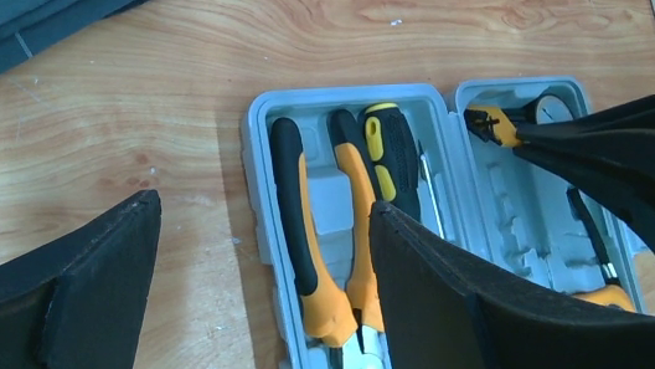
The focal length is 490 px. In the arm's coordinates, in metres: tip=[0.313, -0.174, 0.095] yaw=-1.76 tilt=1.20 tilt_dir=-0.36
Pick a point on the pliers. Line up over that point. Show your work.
Pliers: at (345, 318)
Spot straight below the gripper: (193, 234)
Offset right in the image ≈ 0.066 m
Offset up in the image ≈ -0.035 m
Image right, in the arm's axes = (cos(yaw), sin(yaw)) = (cos(-1.76), sin(-1.76)) = (-0.188, -0.982)
Image up, in the arm's axes = (-sin(yaw), cos(yaw)) = (0.982, -0.188)
Move = offset right * image right + offset up * image up = 0.066 * (-0.188, -0.982) + (-0.035) * (0.982, -0.188) = (-0.047, -0.058) m
Target = tip + move = (0.313, -0.174) + (-0.047, -0.058) = (0.266, -0.232) m
Length of the move = sqrt((-0.047)^2 + (-0.058)^2) = 0.075 m
Lined up already (within 0.02 m)? 0.075 >= 0.02, so no
